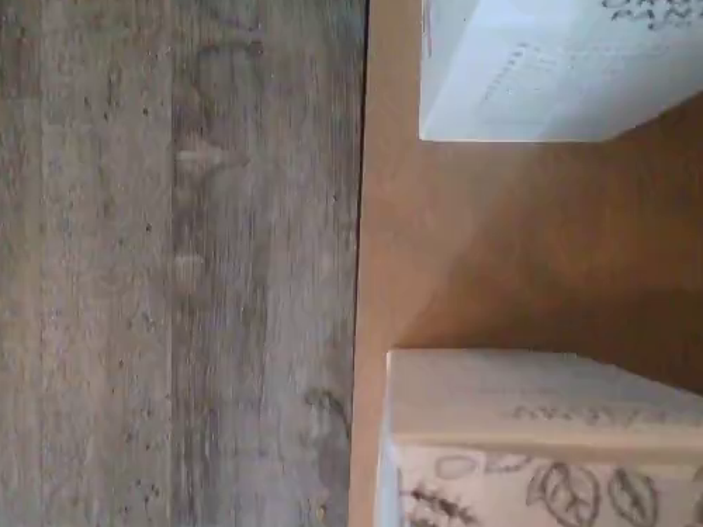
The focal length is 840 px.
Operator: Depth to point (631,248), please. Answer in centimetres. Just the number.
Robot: 29.2
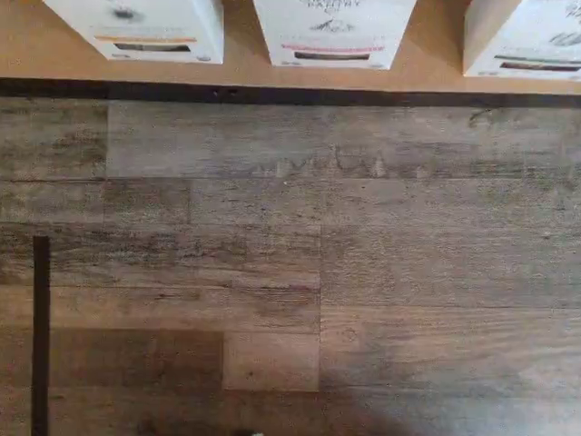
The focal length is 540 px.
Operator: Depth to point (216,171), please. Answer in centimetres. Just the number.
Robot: 62.4
